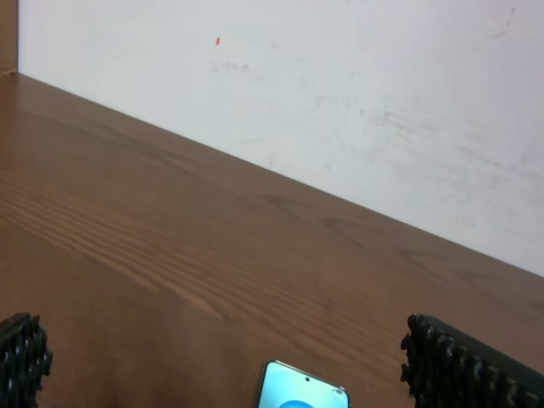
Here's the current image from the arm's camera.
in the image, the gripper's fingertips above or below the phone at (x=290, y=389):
Above.
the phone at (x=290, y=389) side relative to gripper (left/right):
Right.
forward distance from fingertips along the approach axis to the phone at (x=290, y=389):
114 mm.
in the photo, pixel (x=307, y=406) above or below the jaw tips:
Below.
